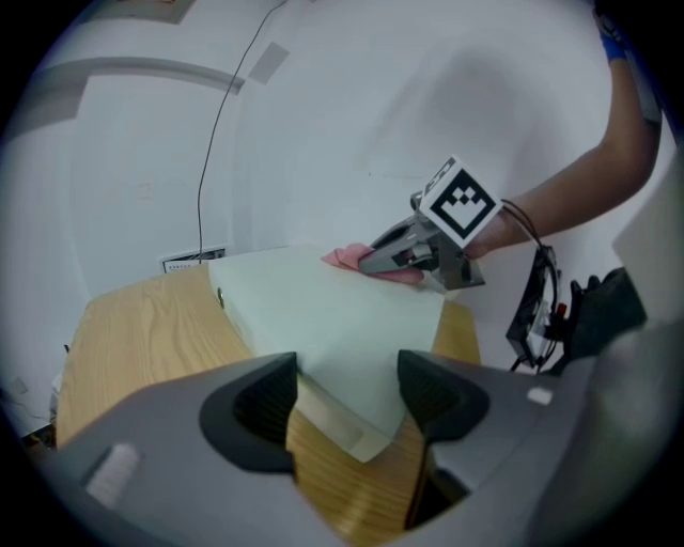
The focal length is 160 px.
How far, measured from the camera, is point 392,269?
218 mm

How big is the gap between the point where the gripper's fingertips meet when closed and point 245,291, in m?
0.140

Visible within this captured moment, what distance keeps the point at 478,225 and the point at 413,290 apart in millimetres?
126

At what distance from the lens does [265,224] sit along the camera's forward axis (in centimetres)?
63.3

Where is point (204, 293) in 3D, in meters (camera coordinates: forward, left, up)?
(0.237, 0.255, -0.038)

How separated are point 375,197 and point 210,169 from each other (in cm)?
67.0

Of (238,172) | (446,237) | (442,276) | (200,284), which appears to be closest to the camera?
(446,237)

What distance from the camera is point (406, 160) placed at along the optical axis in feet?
1.012

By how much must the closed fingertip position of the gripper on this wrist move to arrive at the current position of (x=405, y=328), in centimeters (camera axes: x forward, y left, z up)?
(1.3, -4.1, 0.8)

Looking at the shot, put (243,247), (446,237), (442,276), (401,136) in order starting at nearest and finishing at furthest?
1. (446,237)
2. (442,276)
3. (401,136)
4. (243,247)

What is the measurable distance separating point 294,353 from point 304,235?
0.477 m

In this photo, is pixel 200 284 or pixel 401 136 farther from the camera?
pixel 401 136

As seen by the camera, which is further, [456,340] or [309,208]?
[309,208]

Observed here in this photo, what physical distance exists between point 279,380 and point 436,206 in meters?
0.183

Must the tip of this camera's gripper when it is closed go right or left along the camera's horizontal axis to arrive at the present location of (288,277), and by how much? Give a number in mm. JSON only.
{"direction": "left", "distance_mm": 85}

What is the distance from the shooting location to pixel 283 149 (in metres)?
0.481

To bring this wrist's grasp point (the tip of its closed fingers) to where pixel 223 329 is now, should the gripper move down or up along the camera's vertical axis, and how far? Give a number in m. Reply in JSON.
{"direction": "down", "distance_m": 0.023}

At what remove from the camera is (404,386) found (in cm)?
8.2

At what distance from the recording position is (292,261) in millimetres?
264

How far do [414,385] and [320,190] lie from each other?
0.497 metres

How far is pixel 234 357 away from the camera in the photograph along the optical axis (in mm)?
147

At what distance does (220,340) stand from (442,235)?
28.5cm

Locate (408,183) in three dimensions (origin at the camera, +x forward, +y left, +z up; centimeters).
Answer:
(32.1, -14.1, 20.0)

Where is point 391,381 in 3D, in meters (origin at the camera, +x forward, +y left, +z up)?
(0.091, -0.030, -0.072)

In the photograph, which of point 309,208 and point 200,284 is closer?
point 200,284

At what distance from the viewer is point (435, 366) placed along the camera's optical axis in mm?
64

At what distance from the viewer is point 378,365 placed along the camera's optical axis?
99 mm
